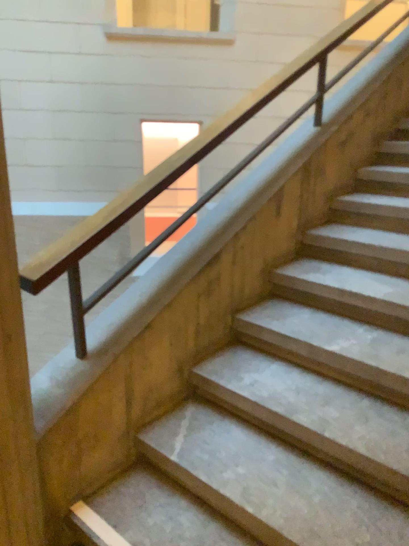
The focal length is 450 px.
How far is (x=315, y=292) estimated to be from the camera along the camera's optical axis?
220cm

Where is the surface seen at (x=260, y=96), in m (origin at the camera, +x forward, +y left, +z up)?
(2.10, -0.27, 0.81)

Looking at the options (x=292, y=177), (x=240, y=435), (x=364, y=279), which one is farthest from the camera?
(x=292, y=177)

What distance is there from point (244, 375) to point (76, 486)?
30.6 inches

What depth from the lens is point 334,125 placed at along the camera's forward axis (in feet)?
8.64

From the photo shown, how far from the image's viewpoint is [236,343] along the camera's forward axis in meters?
2.19

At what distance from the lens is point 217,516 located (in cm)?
159

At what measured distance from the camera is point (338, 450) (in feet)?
5.06

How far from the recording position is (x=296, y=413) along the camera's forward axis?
1.69 metres

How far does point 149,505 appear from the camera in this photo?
162cm

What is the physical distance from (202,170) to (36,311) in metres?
0.97

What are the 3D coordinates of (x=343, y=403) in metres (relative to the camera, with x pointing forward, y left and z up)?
(1.74, -0.54, -0.53)

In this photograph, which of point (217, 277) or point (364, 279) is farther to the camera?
point (364, 279)

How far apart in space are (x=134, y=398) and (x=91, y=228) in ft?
2.29

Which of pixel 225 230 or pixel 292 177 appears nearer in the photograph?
pixel 225 230

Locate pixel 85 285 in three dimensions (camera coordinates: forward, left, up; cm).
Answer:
(169, 45, -7)

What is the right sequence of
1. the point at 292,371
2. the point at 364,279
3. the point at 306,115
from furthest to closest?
1. the point at 306,115
2. the point at 364,279
3. the point at 292,371

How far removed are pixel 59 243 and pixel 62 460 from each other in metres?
0.75

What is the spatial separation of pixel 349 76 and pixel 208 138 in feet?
5.00

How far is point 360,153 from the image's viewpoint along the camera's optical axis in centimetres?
295

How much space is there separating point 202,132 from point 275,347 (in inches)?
40.2

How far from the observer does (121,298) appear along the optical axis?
1.88 metres

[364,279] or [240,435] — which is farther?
[364,279]
